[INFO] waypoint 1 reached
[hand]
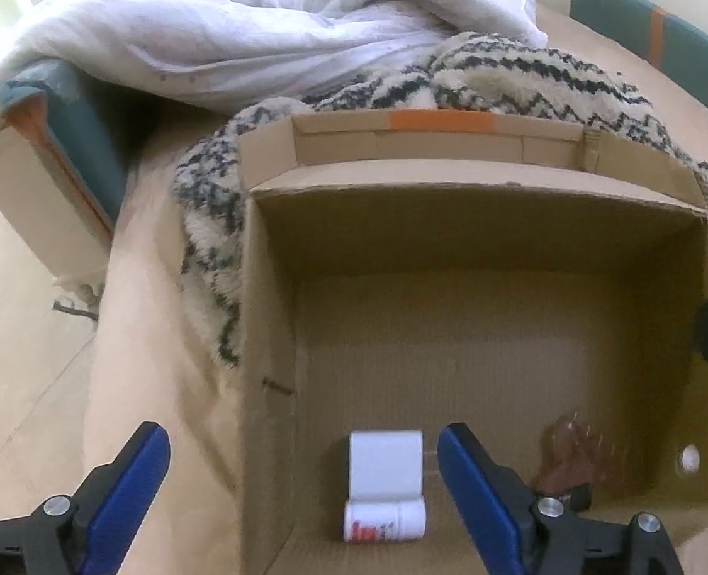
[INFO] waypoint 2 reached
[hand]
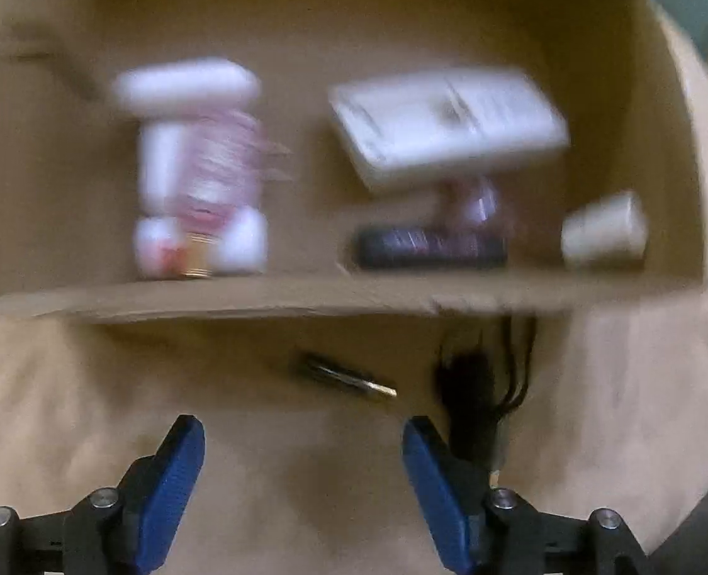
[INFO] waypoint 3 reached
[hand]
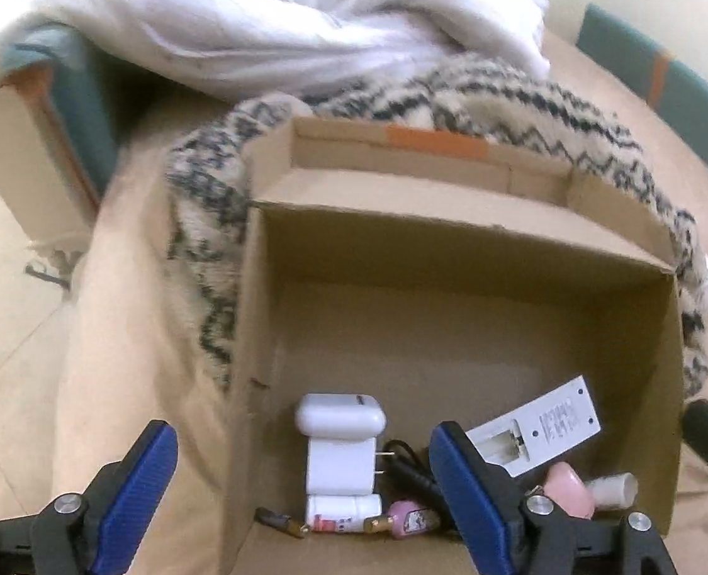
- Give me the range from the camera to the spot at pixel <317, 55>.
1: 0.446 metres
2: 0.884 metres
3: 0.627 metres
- 1
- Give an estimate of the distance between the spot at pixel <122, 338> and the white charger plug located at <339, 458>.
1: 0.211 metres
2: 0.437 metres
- 1
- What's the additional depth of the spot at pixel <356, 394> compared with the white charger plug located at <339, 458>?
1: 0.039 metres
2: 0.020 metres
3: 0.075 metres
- 1
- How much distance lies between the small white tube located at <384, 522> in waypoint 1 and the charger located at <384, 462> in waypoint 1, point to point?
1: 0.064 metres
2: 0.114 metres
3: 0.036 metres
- 3
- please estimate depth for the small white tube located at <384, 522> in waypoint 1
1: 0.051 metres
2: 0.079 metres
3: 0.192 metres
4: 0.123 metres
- 3
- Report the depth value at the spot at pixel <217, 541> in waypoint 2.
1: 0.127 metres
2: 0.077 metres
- 1
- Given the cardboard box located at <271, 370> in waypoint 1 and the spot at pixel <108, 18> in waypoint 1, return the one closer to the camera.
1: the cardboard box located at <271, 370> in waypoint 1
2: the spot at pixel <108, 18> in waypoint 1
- 1
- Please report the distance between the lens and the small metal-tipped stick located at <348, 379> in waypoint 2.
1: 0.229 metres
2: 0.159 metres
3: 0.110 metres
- 2
